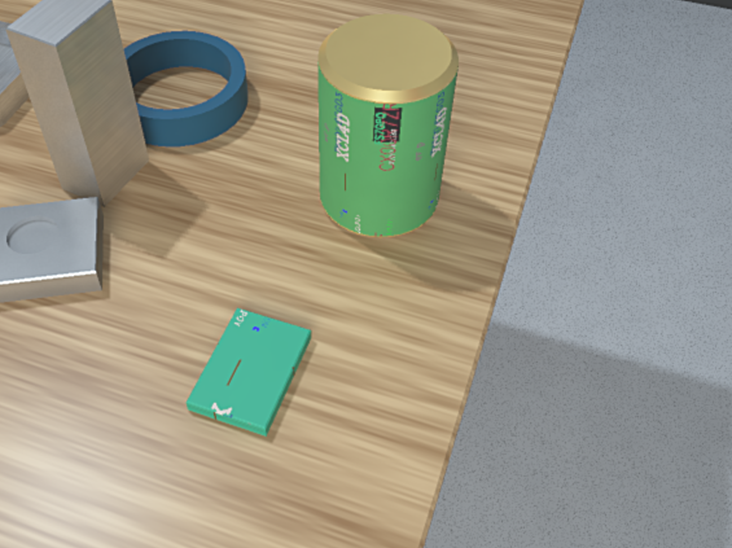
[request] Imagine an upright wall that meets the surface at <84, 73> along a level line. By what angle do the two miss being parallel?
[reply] 0°
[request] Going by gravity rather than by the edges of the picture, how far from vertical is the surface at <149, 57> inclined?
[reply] 0°
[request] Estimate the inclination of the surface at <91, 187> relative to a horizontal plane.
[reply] 90°
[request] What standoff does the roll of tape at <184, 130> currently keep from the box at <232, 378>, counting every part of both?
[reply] 14.6 centimetres
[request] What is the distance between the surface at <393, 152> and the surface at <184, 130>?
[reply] 16.4 centimetres
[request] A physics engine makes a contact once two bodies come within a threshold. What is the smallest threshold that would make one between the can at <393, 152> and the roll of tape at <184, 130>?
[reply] 8.0 centimetres
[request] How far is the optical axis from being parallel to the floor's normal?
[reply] 39°
